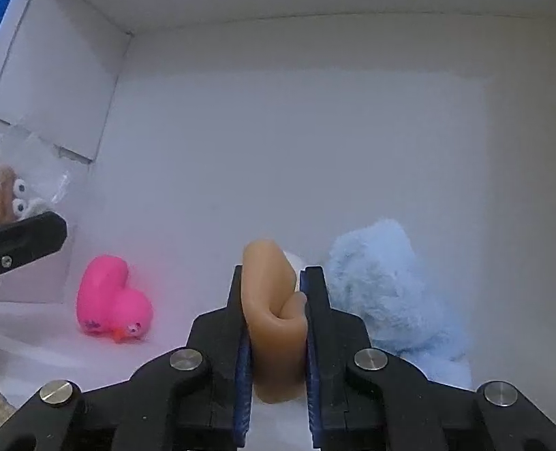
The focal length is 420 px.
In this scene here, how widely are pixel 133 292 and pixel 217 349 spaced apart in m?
0.162

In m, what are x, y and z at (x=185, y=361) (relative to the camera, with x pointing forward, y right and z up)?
(0.079, -0.018, -0.027)

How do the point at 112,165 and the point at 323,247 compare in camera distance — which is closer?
the point at 323,247

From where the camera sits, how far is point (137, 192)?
0.263 meters

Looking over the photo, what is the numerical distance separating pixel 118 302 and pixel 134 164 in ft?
0.316

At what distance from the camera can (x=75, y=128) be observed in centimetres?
26.6

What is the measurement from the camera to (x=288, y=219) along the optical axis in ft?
0.716

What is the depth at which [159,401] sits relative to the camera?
0.221ft

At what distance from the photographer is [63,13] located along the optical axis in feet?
0.766

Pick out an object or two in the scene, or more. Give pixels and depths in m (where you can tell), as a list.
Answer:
- tan rubber toy [270, 302]: 0.096 m
- clear toy bag [4, 190]
- blue plush [389, 295]: 0.144 m

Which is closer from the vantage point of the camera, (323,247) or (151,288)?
(323,247)

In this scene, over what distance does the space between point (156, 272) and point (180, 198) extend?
0.047 meters

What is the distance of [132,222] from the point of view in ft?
0.852

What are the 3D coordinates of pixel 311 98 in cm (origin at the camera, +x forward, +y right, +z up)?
(22.6, 1.9, 7.0)

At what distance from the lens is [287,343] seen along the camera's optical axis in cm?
9.0

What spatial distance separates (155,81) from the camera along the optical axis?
0.276 m

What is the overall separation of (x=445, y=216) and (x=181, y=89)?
0.185 metres

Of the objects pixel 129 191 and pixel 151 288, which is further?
pixel 129 191
